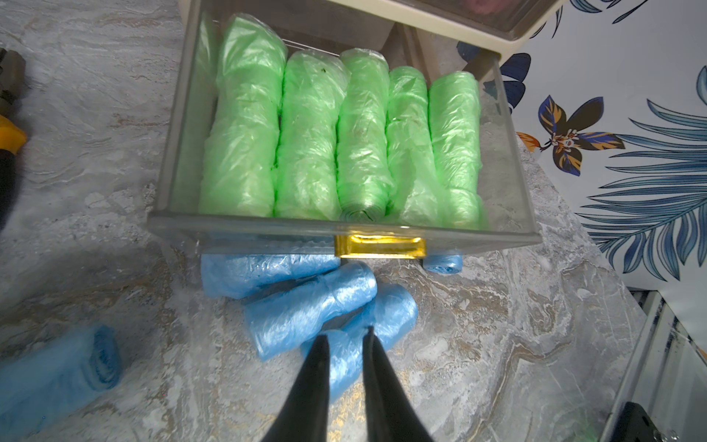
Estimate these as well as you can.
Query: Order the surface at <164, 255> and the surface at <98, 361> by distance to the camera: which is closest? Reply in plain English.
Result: Going with the surface at <98, 361>.
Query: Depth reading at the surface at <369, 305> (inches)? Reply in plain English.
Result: 8.3 inches, roughly.
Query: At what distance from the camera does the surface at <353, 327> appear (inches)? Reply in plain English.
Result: Estimated at 7.7 inches.
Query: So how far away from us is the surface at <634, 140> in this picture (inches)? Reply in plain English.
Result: It's roughly 14.5 inches from the lens.
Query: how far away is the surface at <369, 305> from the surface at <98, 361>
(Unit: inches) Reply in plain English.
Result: Roughly 7.0 inches.
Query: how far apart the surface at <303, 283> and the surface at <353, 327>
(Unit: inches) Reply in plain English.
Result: Somewhere around 2.0 inches.
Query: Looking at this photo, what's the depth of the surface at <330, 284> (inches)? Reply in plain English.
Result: Its depth is about 7.7 inches.
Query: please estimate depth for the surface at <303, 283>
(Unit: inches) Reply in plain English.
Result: I'd estimate 8.1 inches.
